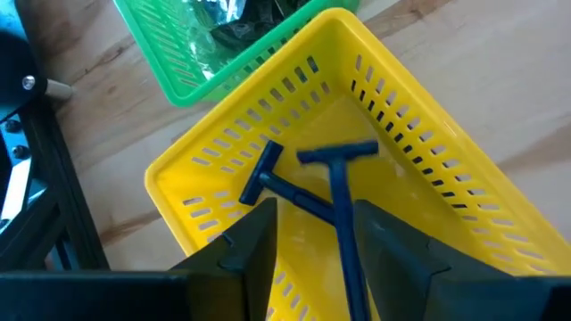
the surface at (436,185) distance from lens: 6.0 inches.
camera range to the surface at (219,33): 7.0 inches.
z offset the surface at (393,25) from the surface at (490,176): 2.4 inches.
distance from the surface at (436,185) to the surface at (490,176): 2.0 inches.
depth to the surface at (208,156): 5.9 inches.
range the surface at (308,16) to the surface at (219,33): 3.1 inches.
